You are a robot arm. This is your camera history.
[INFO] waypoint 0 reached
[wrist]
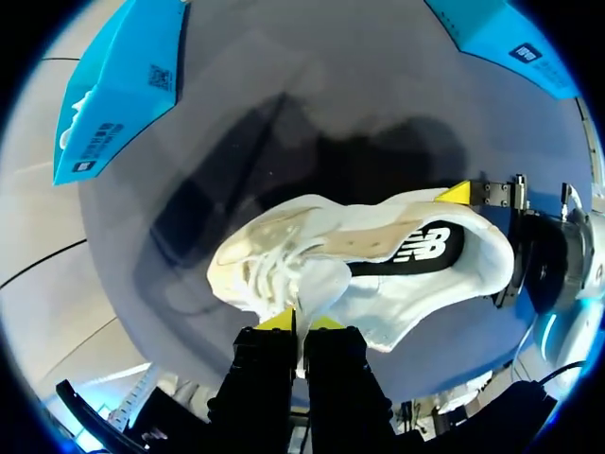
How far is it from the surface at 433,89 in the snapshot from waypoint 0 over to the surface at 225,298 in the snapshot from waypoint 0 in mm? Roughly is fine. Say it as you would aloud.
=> Three hundred twenty-five millimetres.
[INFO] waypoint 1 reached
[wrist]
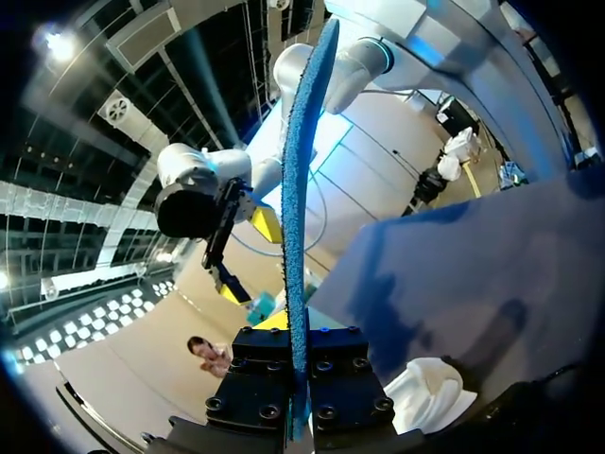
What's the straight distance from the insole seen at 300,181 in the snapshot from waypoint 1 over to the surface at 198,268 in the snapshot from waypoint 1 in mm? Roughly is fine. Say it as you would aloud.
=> Two thousand six hundred fifty-eight millimetres.
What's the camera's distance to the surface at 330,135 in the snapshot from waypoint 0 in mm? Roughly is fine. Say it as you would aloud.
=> One hundred eighty-eight millimetres.
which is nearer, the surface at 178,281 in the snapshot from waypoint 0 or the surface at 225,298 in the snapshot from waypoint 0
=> The surface at 225,298 in the snapshot from waypoint 0.
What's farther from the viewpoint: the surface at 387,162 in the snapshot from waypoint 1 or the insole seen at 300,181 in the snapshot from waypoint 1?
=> The surface at 387,162 in the snapshot from waypoint 1.
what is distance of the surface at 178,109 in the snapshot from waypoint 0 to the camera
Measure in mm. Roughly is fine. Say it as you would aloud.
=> Two hundred eight millimetres.
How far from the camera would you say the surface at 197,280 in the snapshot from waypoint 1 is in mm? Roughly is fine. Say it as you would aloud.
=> Two thousand three hundred twenty-two millimetres.
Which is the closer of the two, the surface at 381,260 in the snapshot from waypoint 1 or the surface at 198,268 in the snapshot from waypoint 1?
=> The surface at 381,260 in the snapshot from waypoint 1.
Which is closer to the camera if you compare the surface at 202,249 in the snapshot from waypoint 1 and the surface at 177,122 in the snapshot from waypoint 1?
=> The surface at 202,249 in the snapshot from waypoint 1.
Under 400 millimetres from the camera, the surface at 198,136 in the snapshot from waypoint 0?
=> Yes.
